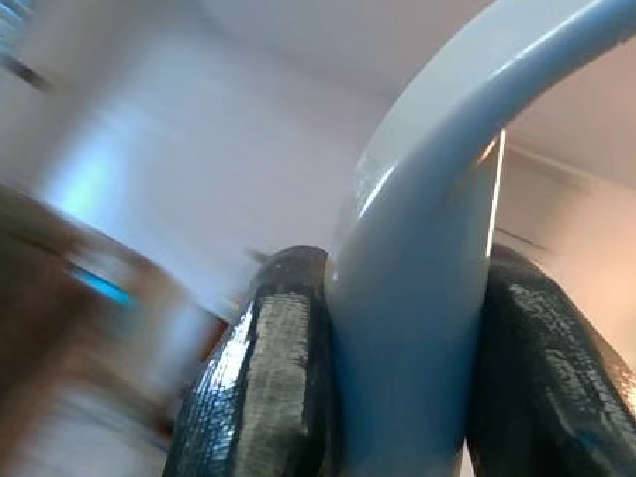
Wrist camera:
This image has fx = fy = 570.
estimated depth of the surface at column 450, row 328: 7.2 centimeters
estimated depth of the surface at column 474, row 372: 7.6 centimeters
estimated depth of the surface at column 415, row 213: 6.4 centimeters
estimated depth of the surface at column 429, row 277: 6.8 centimeters
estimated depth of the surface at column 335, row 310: 7.3 centimeters
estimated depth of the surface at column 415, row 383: 7.5 centimeters
